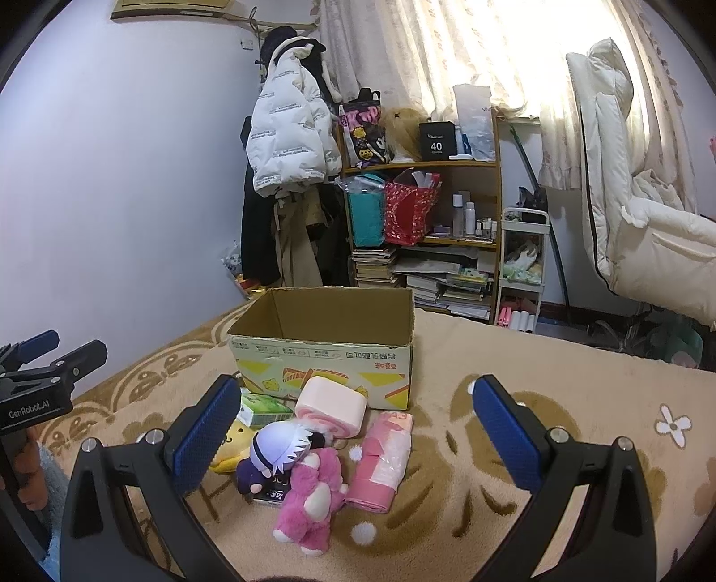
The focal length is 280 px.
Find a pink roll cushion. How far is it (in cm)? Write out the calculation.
Location: (332, 406)
Endpoints: (300, 394), (362, 421)
Apparent size = sqrt((362 - 300)^2 + (421 - 394)^2) = 68 px
True size: about 7.9 cm
Distance from the camera = focal length * true size / apparent size = 280 * 7.9 / 68 = 32.5 cm
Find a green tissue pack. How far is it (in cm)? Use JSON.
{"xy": [262, 410], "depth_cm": 30.5}
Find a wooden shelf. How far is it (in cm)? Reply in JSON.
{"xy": [466, 242], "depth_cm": 104.6}
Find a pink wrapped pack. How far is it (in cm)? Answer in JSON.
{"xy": [384, 457], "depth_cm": 26.4}
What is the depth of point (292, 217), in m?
1.262
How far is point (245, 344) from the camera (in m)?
0.337
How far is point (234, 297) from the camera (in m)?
1.463
